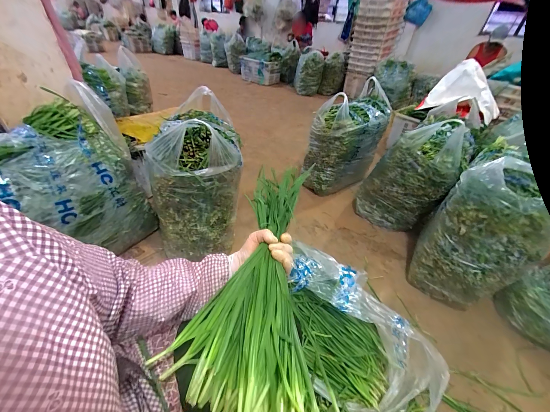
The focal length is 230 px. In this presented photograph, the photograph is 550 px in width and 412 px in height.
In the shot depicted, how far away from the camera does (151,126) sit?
1.369 metres

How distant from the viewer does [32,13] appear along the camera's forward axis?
75.9 cm

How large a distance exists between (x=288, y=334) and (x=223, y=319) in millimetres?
103

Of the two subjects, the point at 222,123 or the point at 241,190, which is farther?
the point at 241,190

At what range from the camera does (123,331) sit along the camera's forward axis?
1.136ft

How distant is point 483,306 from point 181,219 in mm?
1413

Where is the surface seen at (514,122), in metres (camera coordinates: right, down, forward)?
(2.028, -0.709, 1.980)

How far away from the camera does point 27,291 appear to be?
17.3cm

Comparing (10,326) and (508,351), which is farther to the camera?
(508,351)

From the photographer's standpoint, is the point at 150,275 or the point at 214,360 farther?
the point at 150,275

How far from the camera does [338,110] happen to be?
1.337m

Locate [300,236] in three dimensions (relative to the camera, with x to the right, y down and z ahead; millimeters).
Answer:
(153, 179, 1374)

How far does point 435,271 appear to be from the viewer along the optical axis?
98.3 centimetres

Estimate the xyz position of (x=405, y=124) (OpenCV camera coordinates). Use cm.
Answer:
(123.6, -77.2, 221.8)

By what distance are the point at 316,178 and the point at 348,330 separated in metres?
0.993

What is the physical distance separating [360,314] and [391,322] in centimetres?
8.9

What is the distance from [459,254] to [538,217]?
25.8 centimetres

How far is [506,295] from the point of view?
1.046m

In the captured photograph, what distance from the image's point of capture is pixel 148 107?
230.1cm

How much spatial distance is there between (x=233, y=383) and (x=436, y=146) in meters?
1.287

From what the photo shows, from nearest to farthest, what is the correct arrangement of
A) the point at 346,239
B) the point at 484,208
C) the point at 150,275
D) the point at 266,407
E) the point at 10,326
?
the point at 10,326, the point at 266,407, the point at 150,275, the point at 484,208, the point at 346,239

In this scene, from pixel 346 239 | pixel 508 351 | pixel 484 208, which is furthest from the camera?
pixel 346 239

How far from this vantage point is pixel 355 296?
76.3cm
